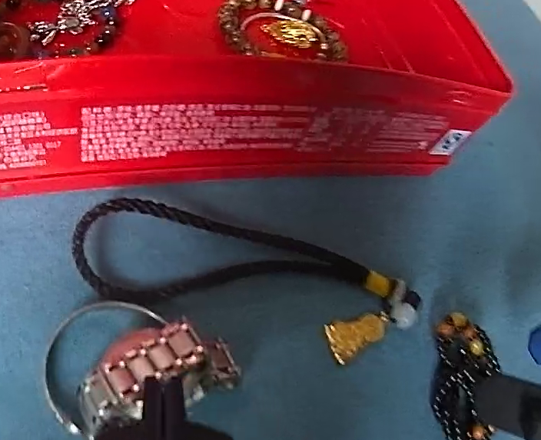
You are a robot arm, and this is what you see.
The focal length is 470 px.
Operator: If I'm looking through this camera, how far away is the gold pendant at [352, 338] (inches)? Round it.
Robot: 7 inches
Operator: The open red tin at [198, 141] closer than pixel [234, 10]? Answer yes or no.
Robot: yes
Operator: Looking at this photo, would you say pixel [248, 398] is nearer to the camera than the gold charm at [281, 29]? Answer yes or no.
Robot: yes
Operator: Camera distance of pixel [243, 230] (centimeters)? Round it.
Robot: 18 centimeters
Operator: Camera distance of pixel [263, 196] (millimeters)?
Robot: 194 millimeters
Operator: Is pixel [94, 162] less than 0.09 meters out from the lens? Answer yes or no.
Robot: no
